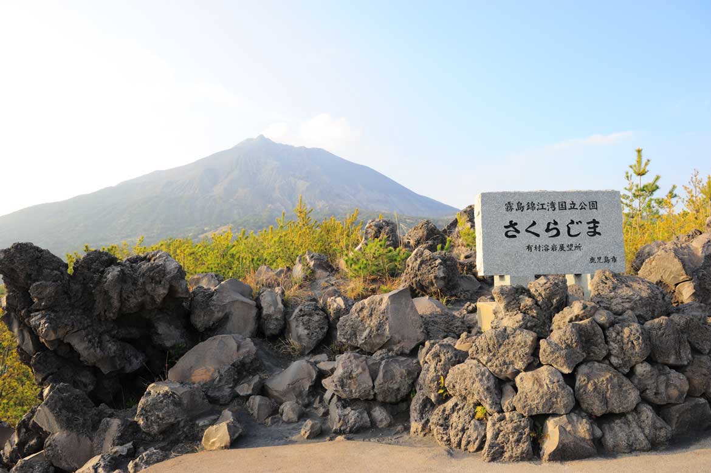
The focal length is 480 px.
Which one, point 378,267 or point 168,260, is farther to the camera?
point 378,267

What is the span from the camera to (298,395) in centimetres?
533

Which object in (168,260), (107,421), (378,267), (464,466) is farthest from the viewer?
(378,267)

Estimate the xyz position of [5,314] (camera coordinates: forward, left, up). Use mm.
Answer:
(5469, 3982, -893)

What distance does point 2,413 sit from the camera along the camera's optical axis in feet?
23.5

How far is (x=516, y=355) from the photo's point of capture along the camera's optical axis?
432 centimetres

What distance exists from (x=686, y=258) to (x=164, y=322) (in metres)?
6.85

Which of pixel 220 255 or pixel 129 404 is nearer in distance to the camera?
pixel 129 404

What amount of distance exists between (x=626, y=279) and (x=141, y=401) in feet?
17.3

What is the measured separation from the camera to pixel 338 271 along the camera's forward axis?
8.59 metres

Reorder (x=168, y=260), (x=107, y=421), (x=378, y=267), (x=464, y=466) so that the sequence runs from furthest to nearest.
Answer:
(x=378, y=267) → (x=168, y=260) → (x=107, y=421) → (x=464, y=466)

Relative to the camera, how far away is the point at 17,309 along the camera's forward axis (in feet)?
17.9

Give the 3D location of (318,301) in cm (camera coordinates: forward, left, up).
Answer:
(697, 53, -94)

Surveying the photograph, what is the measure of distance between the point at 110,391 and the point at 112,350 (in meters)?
0.57

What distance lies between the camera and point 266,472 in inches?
156

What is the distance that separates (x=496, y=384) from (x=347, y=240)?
5588mm

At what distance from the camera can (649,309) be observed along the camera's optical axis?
481cm

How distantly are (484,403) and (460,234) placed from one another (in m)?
5.04

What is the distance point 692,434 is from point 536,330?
155cm

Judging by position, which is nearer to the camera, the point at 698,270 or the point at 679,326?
the point at 679,326

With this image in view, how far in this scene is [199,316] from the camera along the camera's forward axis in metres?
6.37

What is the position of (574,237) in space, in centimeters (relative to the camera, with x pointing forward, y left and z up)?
(619, -282, -2)

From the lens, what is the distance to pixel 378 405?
16.3ft
